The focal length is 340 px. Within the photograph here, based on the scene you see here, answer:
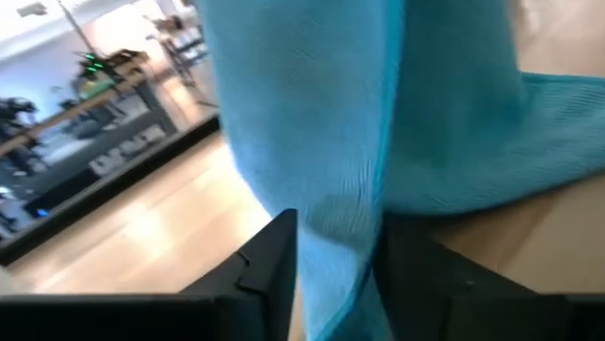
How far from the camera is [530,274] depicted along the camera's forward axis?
10.8 centimetres

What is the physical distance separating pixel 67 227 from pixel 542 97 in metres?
0.43

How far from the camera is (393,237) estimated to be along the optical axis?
0.276 feet

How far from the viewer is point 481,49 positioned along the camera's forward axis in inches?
5.49

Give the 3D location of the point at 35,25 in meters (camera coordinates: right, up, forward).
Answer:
(-2.381, 1.289, 3.005)

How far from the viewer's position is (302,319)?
0.13 metres

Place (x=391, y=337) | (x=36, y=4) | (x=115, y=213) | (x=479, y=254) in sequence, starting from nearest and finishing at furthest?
(x=391, y=337)
(x=479, y=254)
(x=115, y=213)
(x=36, y=4)

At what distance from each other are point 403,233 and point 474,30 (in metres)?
0.10

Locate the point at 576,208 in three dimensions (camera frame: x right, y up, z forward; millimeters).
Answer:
(98, -14, 119)

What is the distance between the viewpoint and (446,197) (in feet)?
0.45

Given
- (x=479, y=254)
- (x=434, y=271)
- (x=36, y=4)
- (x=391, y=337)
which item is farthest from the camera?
(x=36, y=4)

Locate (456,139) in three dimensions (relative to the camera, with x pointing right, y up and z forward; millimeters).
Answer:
(65, 13, 142)

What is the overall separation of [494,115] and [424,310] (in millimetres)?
115

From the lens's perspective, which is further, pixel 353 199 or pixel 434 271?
pixel 353 199

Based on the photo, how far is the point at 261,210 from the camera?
0.22 m

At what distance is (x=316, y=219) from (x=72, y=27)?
395.3 cm

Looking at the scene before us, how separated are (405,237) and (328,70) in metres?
0.05

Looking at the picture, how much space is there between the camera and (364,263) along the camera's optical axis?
3.83 inches

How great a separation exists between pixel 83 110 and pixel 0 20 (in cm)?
105.9

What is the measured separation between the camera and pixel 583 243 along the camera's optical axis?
0.11m

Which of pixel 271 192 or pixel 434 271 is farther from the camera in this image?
pixel 271 192

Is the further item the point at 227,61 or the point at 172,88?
the point at 172,88

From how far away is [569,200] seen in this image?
0.12 meters
